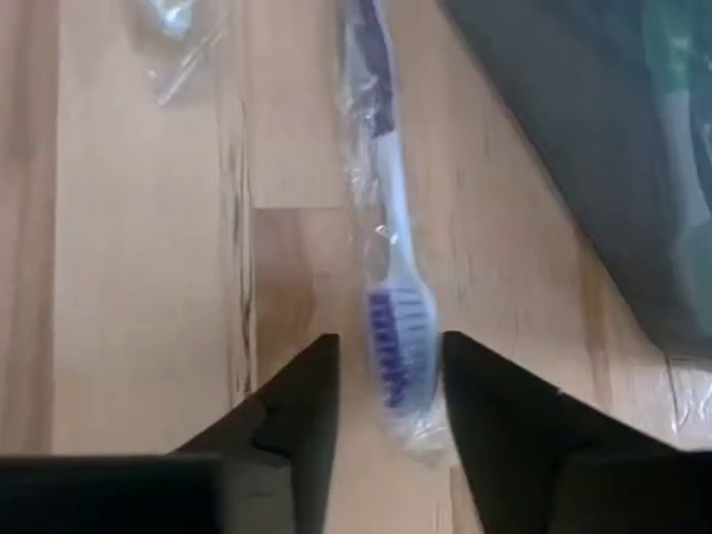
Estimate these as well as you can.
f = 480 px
The distance from the camera to the spot at <644, 40> is 12 centimeters.
By my estimate, the wrapped white-and-purple toothbrush near <386, 282> is 12 centimeters from the camera.
Straight-line distance, the spot at <380, 436> to the wrapped white-and-purple toothbrush near <386, 282>: 4 centimeters.
The camera depth at the spot at <193, 137> is 12 centimeters.
distance from the spot at <644, 40> to the spot at <193, 137> is roughly 12 centimeters
Measured from the camera, the spot at <491, 304> is 12 centimeters away.
Between the spot at <25, 389> and the spot at <485, 52>, the distance is 14 centimeters.
The spot at <318, 321> lies at a distance from the spot at <491, 304> of about 4 centimeters.
